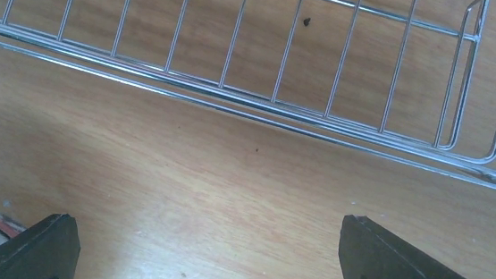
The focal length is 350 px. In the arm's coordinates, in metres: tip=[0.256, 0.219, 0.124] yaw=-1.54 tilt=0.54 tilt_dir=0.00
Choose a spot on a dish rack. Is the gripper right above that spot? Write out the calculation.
Dish rack: at (439, 153)
Going straight down, the gripper lands at: (206, 184)
Gap right in the image ≈ 0.142 m
Gap up in the image ≈ 0.019 m
Image right, in the arm's axes = (cos(yaw), sin(yaw)) = (cos(-1.54), sin(-1.54)) = (0.031, -1.000)
Image up, in the arm's axes = (-sin(yaw), cos(yaw)) = (1.000, 0.031)
Move = gap right · image right + gap up · image up = 0.142 · (0.031, -1.000) + 0.019 · (1.000, 0.031) = (0.023, -0.141) m
Goal = tip + move = (0.256, 0.219) + (0.023, -0.141) = (0.279, 0.078) m
Distance to move = √(0.023² + (-0.141)²) = 0.143 m
Lined up (within 0.02 m)? 0.143 ≥ 0.02, so no
